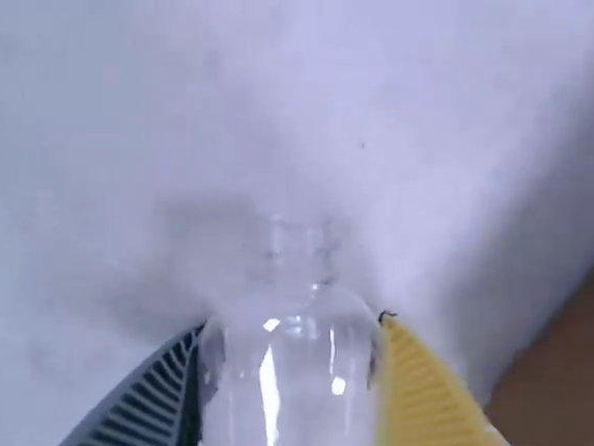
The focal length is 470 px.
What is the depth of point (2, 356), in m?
0.118
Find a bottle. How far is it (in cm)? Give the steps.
Pixel: (287, 347)
Edge pixels: (199, 356), (376, 356)
Size in the image = 376 - 199 = 177 px
Physical size ~ 4.4 cm
Depth = focal length * physical size / size in the image = 470 * 4.4 / 177 = 11.7 cm
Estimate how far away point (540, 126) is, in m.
0.116
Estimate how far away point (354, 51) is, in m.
0.107
